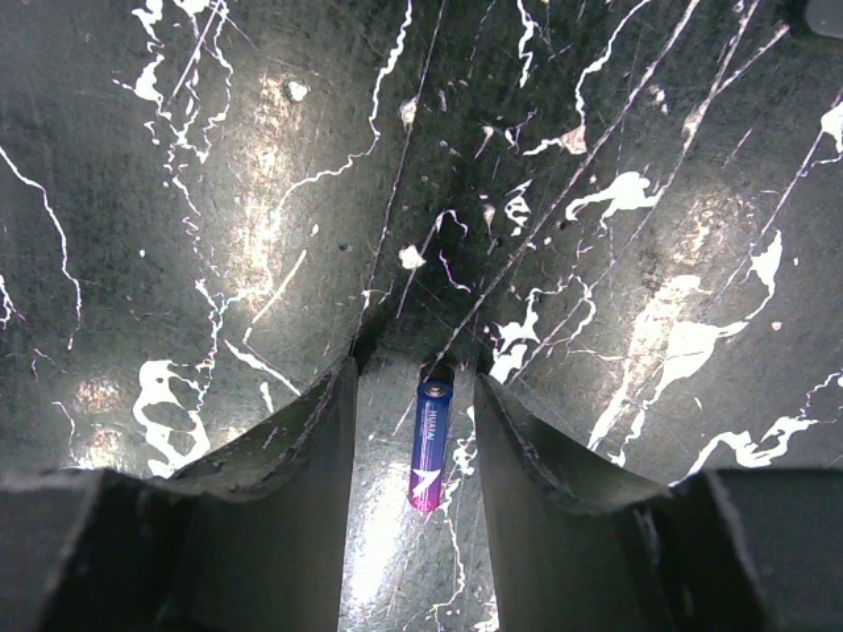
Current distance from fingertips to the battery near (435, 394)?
0.5 cm
